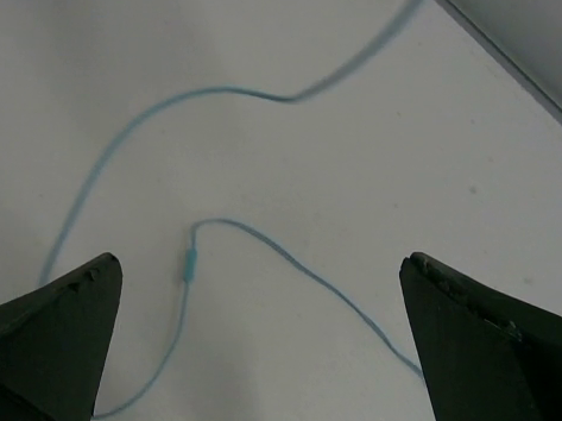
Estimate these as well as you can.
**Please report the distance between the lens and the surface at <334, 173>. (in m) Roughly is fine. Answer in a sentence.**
The camera sees the surface at <334, 173> at a depth of 0.39 meters.

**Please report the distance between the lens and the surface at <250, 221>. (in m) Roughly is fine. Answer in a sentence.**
The camera sees the surface at <250, 221> at a depth of 0.36 meters.

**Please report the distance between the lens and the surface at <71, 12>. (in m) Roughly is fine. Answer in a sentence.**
The camera sees the surface at <71, 12> at a depth of 0.40 meters.

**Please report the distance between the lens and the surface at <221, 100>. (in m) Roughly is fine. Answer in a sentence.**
The camera sees the surface at <221, 100> at a depth of 0.40 meters.

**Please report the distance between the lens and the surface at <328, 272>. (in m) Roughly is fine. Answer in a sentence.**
The camera sees the surface at <328, 272> at a depth of 0.35 meters.

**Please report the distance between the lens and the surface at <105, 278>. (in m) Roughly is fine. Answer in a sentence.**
The camera sees the surface at <105, 278> at a depth of 0.13 meters.

